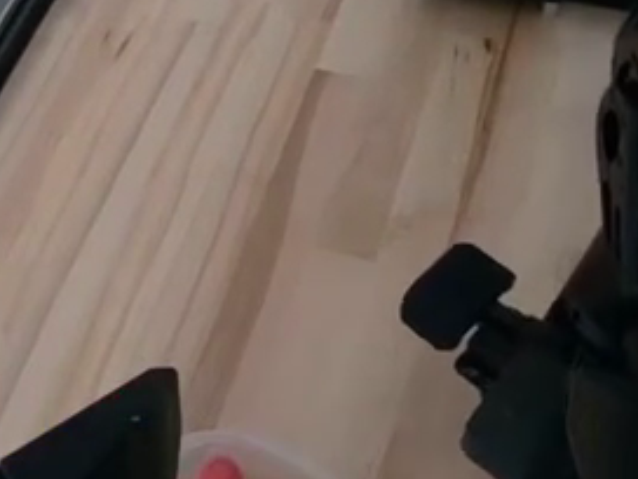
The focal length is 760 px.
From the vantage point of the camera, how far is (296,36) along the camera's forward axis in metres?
0.65

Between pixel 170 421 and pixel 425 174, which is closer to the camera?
pixel 170 421

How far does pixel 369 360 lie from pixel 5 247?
287 millimetres

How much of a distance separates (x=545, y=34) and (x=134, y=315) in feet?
1.30

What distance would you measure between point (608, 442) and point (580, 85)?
557 mm

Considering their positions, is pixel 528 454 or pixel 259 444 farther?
pixel 259 444

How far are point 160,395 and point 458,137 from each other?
521 mm

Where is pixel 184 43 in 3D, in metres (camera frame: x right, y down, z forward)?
(-0.115, -0.166, 0.655)

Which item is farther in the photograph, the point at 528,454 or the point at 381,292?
the point at 381,292

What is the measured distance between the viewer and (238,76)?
2.078 feet

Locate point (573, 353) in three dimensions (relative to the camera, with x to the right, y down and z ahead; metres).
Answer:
(0.112, 0.051, 0.335)

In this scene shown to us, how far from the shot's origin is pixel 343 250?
0.55m

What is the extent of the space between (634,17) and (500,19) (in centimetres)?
38.8

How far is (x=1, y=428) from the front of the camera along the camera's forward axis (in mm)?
498

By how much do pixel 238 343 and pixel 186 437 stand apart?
0.241 feet

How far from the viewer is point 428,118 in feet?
1.97

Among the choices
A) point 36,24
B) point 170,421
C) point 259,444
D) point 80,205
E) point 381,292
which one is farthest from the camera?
point 36,24

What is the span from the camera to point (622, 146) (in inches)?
10.36

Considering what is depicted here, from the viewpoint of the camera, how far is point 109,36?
0.67 meters

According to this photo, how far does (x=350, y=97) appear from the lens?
61.4cm

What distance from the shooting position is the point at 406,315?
419 mm

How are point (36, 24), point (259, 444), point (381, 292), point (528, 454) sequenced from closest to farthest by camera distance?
point (528, 454)
point (259, 444)
point (381, 292)
point (36, 24)

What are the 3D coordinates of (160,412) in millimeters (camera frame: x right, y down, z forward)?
(-19, 21, 91)
